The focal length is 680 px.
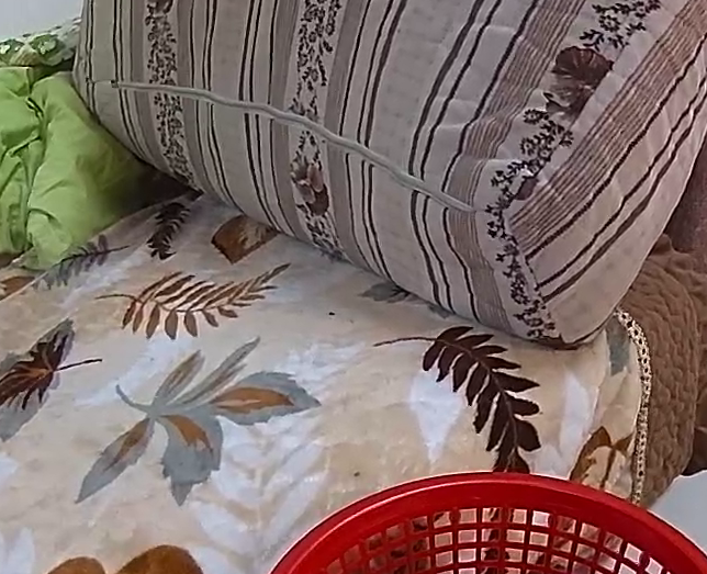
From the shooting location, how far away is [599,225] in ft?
1.27

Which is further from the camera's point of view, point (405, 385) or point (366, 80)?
point (366, 80)

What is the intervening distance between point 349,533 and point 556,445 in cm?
18.1

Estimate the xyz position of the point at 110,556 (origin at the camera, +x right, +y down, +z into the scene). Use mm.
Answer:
(-126, 124, 301)

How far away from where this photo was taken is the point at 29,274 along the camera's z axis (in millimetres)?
741

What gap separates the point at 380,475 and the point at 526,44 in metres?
0.27

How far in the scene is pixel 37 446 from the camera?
1.313ft

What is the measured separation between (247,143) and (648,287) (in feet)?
1.30

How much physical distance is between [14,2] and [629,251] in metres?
1.11

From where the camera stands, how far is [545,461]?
1.341 feet

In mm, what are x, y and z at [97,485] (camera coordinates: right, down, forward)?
(-149, 102, 352)

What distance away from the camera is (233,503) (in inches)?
13.14

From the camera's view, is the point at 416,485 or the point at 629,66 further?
the point at 629,66

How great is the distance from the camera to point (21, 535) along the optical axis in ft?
1.03

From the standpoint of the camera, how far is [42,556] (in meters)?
0.30

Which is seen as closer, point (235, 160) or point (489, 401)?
point (489, 401)

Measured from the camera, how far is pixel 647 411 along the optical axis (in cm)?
51.4

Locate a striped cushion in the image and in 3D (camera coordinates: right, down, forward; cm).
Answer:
[419, 74], at (3.9, -14.7, 44.6)
